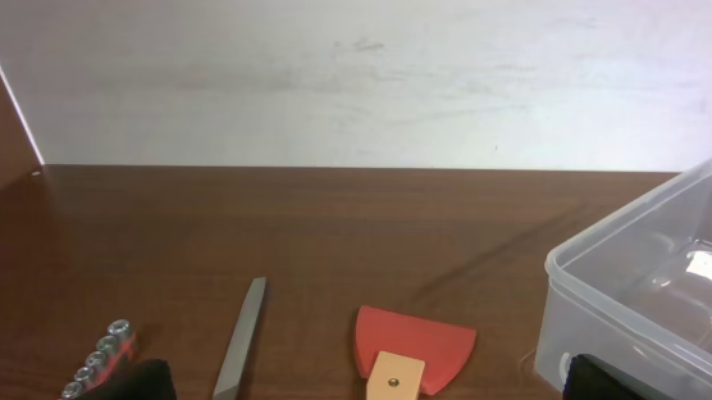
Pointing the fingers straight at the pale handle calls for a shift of 1.4 centimeters right and 14.3 centimeters down.
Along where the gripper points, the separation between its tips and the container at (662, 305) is 22.8 centimeters.
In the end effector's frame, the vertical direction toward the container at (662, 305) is down.
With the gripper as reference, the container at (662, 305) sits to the right.
